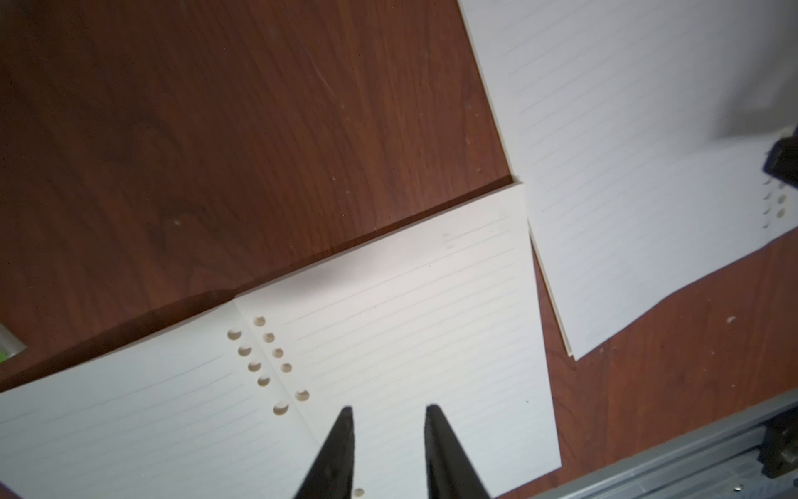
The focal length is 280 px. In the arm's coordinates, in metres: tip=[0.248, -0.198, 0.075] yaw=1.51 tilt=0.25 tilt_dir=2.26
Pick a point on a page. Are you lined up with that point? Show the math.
Page: pixel (403, 326)
Where the gripper would land: (374, 316)
Error right in the image ≈ 0.017 m
Error up in the image ≈ -0.008 m
Image right, in the arm's axes = (cos(yaw), sin(yaw)) = (cos(1.51), sin(1.51)) = (0.061, 0.998)
Image up, in the arm's axes = (-sin(yaw), cos(yaw)) = (-0.998, 0.061)
Move = error right × image right + error up × image up = 0.017 × (0.061, 0.998) + (-0.008) × (-0.998, 0.061) = (0.009, 0.016) m
Target = tip + move = (0.248, -0.198) + (0.009, 0.016) = (0.257, -0.182) m
Length of the move = √(0.009² + 0.016²) = 0.018 m
Lined up (within 0.02 m)? 0.018 < 0.02, so yes
